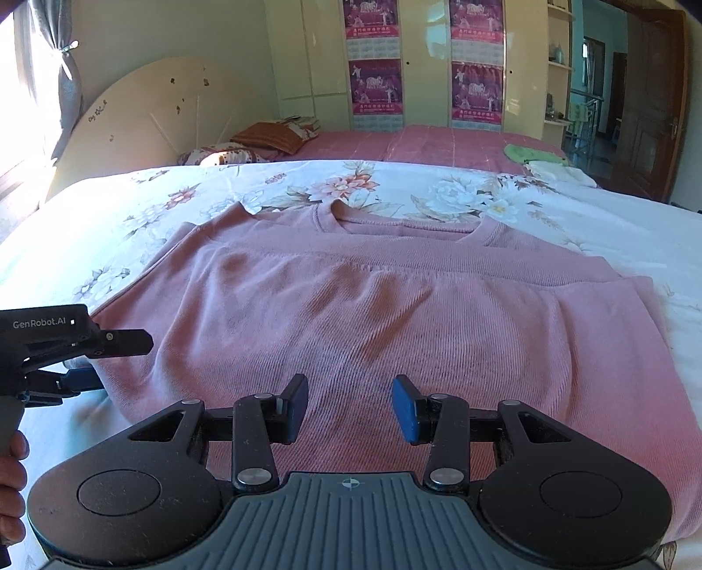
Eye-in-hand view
Hey, which is nearer the camera, the floral bed sheet @ [395, 184] or the point at [411, 34]? Answer in JSON.
Answer: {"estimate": "floral bed sheet @ [395, 184]"}
Hey, which is nearer the camera, the pink ribbed sweatshirt @ [373, 307] or the point at [173, 203]? Answer in JSON.
Answer: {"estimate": "pink ribbed sweatshirt @ [373, 307]"}
Tell me how much more distant the point at [220, 188] is than the point at [361, 209]. Use cm. Answer in JSON.
Answer: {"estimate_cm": 11.1}
The point at [590, 137] is how far from the camera? Use cm. Answer in JSON.
Answer: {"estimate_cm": 297.4}
